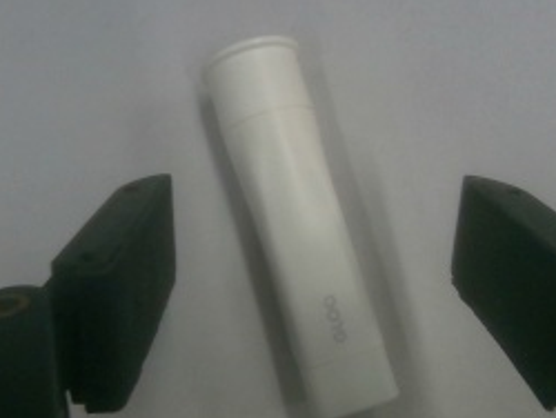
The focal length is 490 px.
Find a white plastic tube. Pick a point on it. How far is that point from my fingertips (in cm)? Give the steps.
Where the fingertips would meet: at (308, 201), depth ≈ 11.2 cm
White plastic tube: at (252, 72), depth ≈ 11.5 cm
Forward = object depth − fingertip depth = 11.5 − 11.2 = 0.3 cm
Right of the fingertips ≈ -1.3 cm
Down from the fingertips ≈ -3.1 cm
Total distance = √(forward² + right² + down²) = √(0.3² + (-1.3)² + (-3.1)²) = 3.4 cm
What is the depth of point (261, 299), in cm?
12.9
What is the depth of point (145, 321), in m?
0.08
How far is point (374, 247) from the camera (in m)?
0.13
